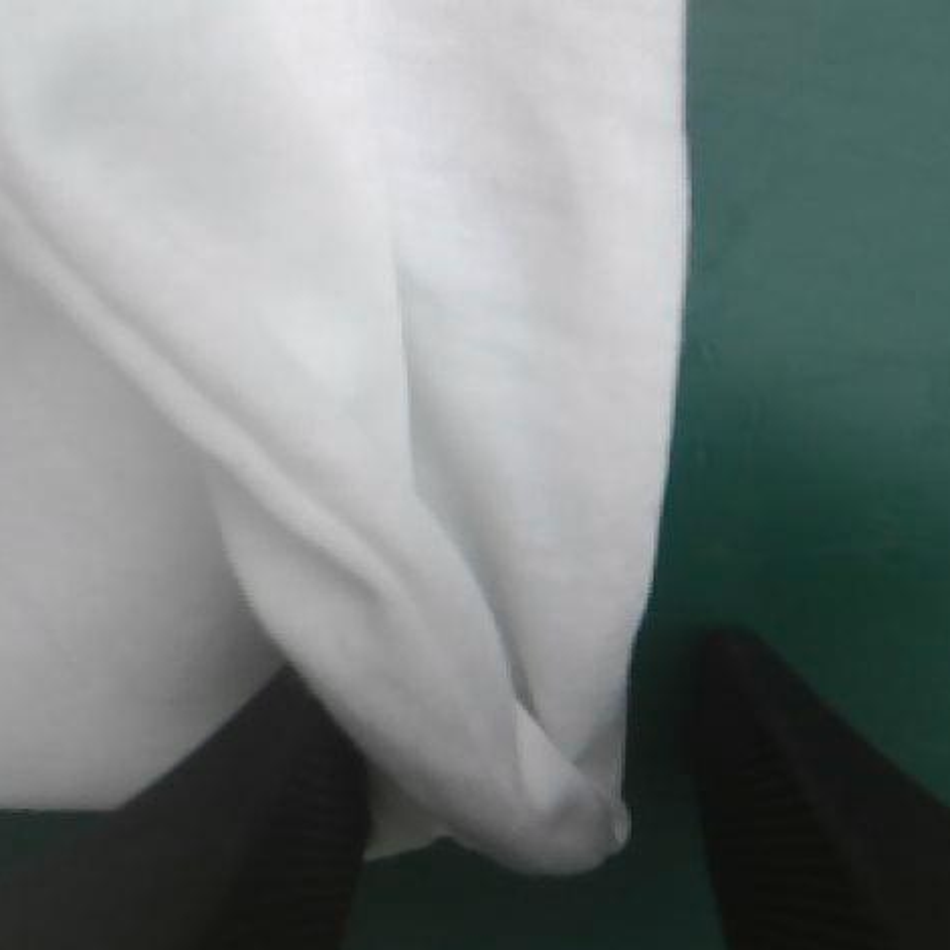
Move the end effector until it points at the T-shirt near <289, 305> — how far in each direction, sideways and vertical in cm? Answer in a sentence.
To face the T-shirt near <289, 305> head-on, the hand should translate 2.4cm left and 5.1cm up.
